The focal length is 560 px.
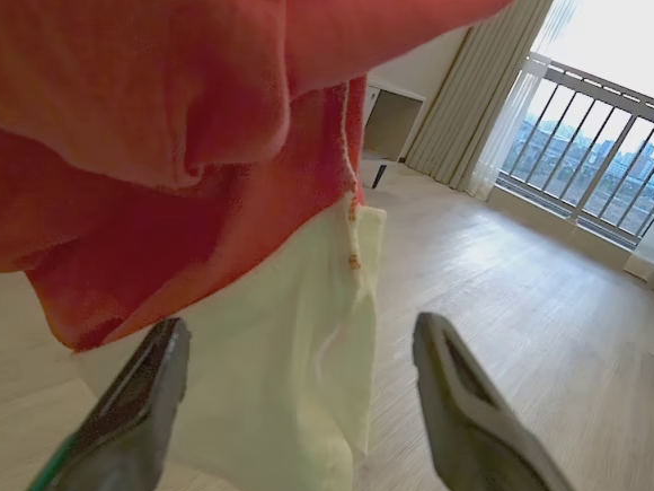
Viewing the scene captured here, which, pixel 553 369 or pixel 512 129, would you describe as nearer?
pixel 553 369

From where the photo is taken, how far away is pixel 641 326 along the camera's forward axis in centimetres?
237.0

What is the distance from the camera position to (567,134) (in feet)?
11.47

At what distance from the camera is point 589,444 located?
4.306 ft

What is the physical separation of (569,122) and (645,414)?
2.33 meters

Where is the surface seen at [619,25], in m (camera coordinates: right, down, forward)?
(1.703, -1.283, 3.308)

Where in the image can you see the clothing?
(117, 40)

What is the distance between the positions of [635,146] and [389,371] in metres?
2.83

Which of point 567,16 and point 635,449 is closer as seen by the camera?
point 635,449

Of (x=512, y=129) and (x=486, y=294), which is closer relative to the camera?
(x=486, y=294)

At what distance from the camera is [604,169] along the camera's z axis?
11.246 ft

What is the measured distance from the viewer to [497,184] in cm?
362.3

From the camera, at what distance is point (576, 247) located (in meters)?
3.35

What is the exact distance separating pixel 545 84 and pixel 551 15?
0.40 meters

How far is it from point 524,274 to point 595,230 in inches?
49.81

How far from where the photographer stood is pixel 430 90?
11.624 feet

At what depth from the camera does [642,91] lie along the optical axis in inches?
129.79

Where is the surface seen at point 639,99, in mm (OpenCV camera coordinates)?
(1810, -844, 3305)
